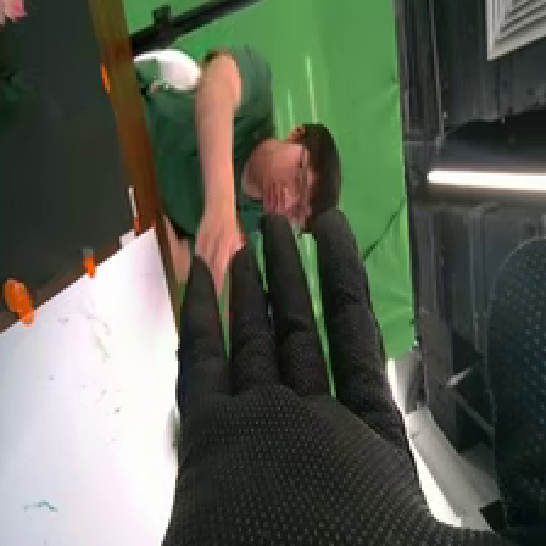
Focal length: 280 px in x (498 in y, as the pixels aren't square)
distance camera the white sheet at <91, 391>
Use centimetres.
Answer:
about 24.3 cm
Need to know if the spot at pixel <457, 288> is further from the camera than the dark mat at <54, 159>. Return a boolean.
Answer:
true
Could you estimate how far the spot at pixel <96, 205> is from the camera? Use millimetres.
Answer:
about 298 mm
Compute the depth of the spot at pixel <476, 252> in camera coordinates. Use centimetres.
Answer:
about 246.3 cm
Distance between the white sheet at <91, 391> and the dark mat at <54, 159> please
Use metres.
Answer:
about 0.122 m
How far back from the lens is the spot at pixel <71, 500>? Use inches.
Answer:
about 8.1 in
